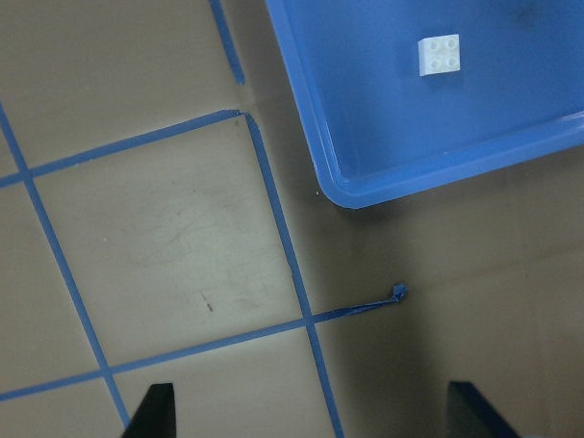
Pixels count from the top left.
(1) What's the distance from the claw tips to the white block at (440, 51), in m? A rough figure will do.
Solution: 0.36 m from the fingertips.
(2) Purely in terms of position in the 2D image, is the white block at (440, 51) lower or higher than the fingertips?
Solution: In the 2D image, the white block at (440, 51) appears higher than the fingertips.
